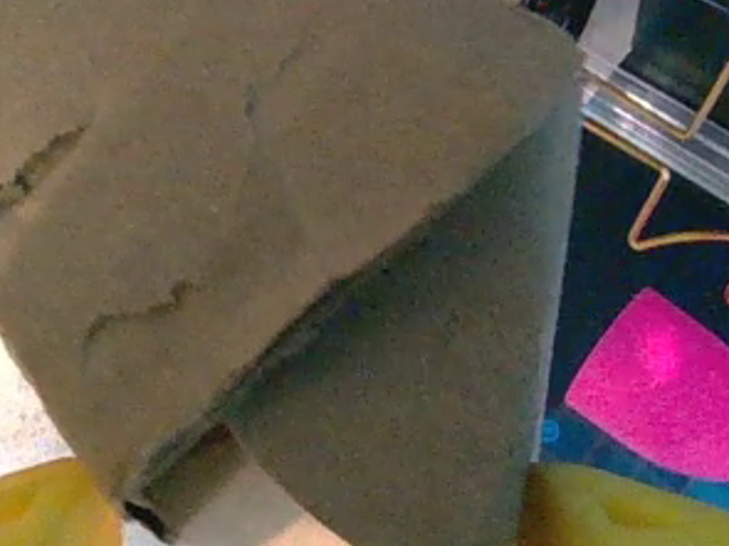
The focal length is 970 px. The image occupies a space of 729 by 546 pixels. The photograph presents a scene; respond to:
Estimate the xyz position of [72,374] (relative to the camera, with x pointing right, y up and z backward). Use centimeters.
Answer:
(-2.5, -0.8, -8.1)

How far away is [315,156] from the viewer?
0.08 meters

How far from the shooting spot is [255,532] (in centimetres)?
8.3

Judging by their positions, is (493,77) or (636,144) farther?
(636,144)

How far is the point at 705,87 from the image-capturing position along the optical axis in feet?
2.58

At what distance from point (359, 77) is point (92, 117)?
0.99 inches

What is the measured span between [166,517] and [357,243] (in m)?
0.03

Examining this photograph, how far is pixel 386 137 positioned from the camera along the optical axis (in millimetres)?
82

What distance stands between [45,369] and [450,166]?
0.04 m

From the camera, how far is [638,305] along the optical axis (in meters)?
0.56

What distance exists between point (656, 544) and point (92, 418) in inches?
1.78

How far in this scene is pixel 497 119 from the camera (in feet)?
0.26

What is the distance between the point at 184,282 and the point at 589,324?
0.76m

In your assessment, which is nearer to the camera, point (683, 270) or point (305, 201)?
point (305, 201)

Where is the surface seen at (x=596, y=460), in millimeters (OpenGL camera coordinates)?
(180, -144, -785)

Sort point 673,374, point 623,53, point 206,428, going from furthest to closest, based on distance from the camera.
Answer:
point 623,53 → point 673,374 → point 206,428

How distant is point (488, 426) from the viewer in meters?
0.08

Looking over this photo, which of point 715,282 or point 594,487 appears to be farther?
point 715,282

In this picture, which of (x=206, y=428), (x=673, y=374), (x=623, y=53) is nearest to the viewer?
(x=206, y=428)

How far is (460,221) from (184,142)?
0.03 meters

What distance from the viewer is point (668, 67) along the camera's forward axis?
0.79 meters

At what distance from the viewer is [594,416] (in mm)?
567

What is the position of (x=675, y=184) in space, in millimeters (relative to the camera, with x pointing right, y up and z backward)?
(267, 78, -842)
